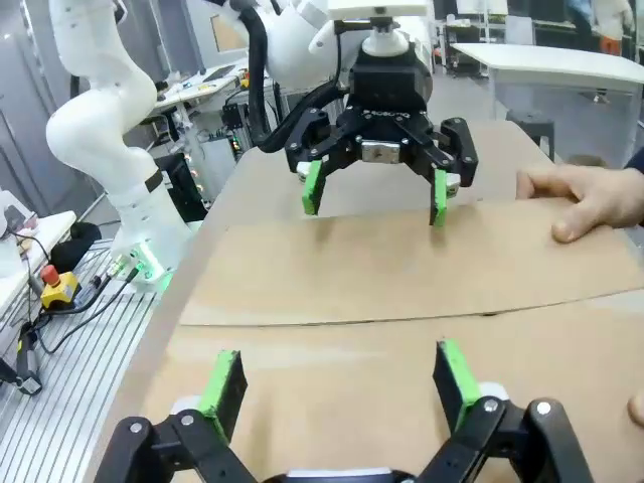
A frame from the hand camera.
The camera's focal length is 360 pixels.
Question: Which is nearer to us in this shot, pixel (448, 399) or pixel (205, 300)?
Answer: pixel (448, 399)

Question: ok so pixel (351, 326) and pixel (558, 442), which one is further away from the camera in this shot
Answer: pixel (351, 326)

Question: Any idea how far pixel (122, 115) is from pixel (351, 326)? No need to be exact.
Answer: 0.56 m

Question: is pixel (122, 115) behind pixel (170, 206) depth-wise
Answer yes or no.
Answer: no

Question: For this image, determine the depth of pixel (577, 70). No need to be exact.
Answer: 1.16 m

Question: What is the distance between pixel (448, 399) and pixel (558, 442), measured point to point? No need to be exact.
Answer: 0.05 m

